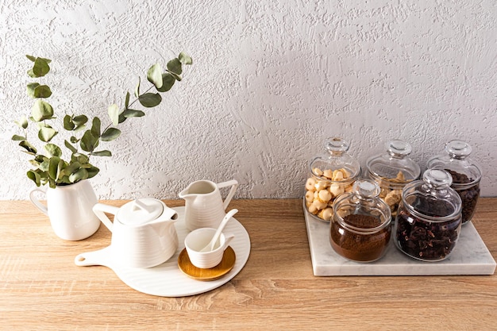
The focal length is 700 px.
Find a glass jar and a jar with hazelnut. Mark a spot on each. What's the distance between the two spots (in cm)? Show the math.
Glass jar: pixel (429, 217), depth: about 134.7 cm
Jar with hazelnut: pixel (329, 178), depth: about 148.0 cm
Gap across the image: about 19.0 cm
Depth gap = 148.0 - 134.7 = 13.3 cm
Total distance = sqrt(gap across the image^2 + depth gap^2) = sqrt(19.0^2 + 13.3^2) = 23.2 cm
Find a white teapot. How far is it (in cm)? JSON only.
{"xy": [140, 232], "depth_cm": 134.0}
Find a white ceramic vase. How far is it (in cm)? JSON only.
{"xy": [69, 209], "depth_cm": 144.2}
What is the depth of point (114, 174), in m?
1.569
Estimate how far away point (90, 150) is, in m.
1.398
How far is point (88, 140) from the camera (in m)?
1.393
